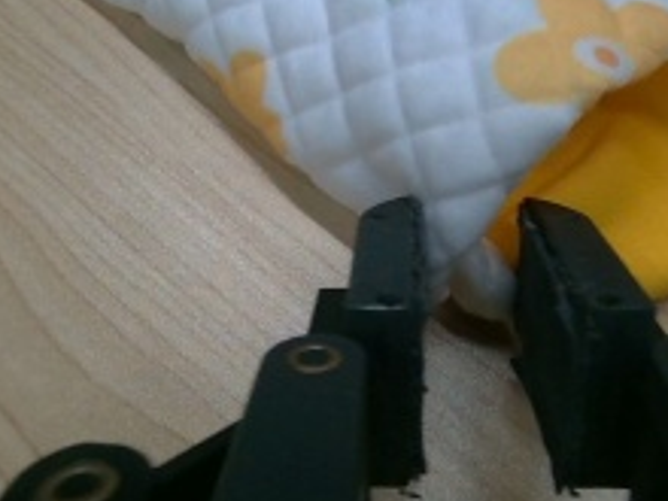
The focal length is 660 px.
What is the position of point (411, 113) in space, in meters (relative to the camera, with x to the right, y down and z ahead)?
(0.010, -0.018, 0.086)

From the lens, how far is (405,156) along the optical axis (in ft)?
0.290

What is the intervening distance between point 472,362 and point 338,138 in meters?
0.042

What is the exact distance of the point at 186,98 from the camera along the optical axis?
5.47 inches

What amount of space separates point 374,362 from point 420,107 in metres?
0.034

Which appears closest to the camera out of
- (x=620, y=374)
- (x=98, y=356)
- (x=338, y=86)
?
(x=620, y=374)

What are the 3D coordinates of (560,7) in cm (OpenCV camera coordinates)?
(2.9, -3.1, 8.0)

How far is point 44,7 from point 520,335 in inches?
5.02

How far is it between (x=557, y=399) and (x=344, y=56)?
0.054 metres

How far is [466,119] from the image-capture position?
0.083m

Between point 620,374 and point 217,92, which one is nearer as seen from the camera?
point 620,374

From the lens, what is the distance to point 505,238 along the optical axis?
0.096 m

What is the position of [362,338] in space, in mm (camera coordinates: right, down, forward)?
(3, 10, 73)

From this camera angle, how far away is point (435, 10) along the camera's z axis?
0.084 metres

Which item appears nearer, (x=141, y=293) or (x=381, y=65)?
(x=381, y=65)

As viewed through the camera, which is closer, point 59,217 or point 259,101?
point 259,101

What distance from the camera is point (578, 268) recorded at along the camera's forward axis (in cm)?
7.7

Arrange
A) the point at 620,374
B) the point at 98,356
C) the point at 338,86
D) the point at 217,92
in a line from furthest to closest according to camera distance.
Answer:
the point at 217,92 > the point at 98,356 > the point at 338,86 > the point at 620,374

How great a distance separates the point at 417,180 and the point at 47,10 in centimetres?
10.8

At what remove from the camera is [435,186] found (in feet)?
0.287

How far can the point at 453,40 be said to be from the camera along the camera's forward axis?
0.083 m

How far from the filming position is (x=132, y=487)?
0.198ft

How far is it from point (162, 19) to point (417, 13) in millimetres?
64
